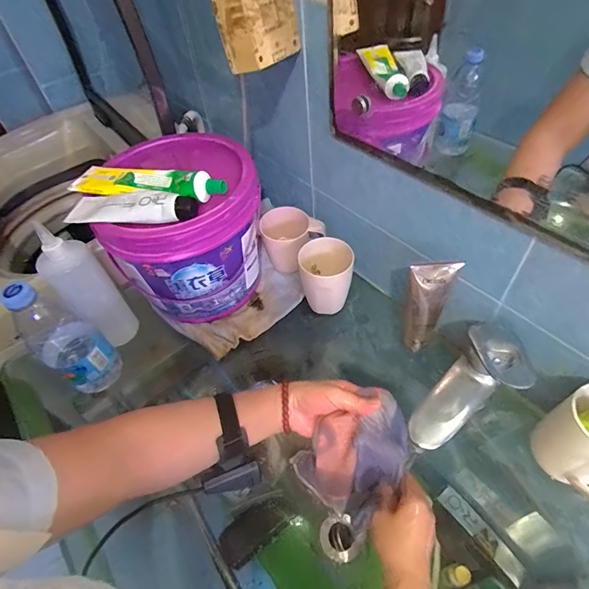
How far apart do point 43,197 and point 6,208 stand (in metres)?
0.093

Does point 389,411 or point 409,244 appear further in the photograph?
point 409,244

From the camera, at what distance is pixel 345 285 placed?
1.851 ft

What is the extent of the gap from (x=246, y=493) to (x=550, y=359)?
0.562 meters

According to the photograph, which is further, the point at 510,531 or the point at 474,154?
the point at 474,154

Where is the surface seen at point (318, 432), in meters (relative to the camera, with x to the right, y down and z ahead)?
(0.029, 0.165, 0.462)

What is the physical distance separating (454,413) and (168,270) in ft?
1.254

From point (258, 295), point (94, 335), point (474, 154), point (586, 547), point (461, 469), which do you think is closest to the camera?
point (586, 547)

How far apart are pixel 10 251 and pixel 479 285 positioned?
1.088m

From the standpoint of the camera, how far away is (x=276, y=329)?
0.600 meters

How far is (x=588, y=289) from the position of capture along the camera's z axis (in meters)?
0.359

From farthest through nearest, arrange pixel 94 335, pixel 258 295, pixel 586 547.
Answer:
pixel 258 295, pixel 94 335, pixel 586 547

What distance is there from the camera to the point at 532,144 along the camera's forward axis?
2.340 feet

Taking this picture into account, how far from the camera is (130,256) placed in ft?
1.552

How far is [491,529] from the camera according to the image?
2.308 ft

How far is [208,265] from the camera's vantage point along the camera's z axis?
0.513 metres

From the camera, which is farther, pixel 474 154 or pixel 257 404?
pixel 474 154

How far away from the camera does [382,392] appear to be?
1.596 ft

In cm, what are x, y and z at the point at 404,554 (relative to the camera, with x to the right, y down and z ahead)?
(11.3, 26.7, 39.6)

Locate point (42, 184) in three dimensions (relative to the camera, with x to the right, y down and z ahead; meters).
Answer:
(-0.684, -0.299, 1.047)

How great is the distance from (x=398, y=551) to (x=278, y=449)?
16.74 inches

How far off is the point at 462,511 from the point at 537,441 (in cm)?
38.4

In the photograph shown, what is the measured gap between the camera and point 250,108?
25.69 inches
